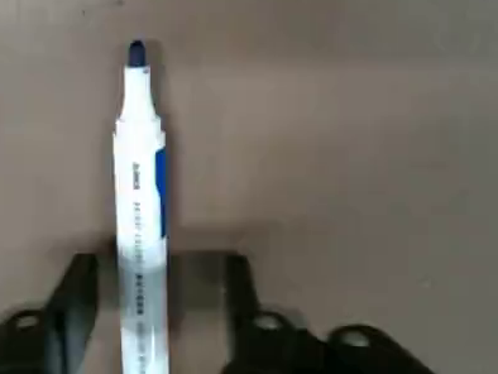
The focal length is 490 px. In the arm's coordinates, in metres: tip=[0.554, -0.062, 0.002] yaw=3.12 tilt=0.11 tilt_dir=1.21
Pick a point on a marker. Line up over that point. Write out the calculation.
Marker: at (139, 139)
Going straight down, the gripper lands at: (162, 279)
Error right in the picture ≈ -0.004 m
Error up in the picture ≈ 0.050 m
Picture right, in the arm's axes = (cos(yaw), sin(yaw)) = (cos(3.12), sin(3.12)) = (-1.000, 0.022)
Picture up, in the arm's axes = (-sin(yaw), cos(yaw)) = (-0.022, -1.000)
Move = error right * picture right + error up * picture up = -0.004 * (-1.000, 0.022) + 0.050 * (-0.022, -1.000) = (0.003, -0.050) m
Target = tip + move = (0.554, -0.062) + (0.003, -0.050) = (0.557, -0.112) m
Distance to move = sqrt(0.003^2 + (-0.050)^2) = 0.050 m
Already lined up (within 0.02 m)? 0.050 >= 0.02, so no
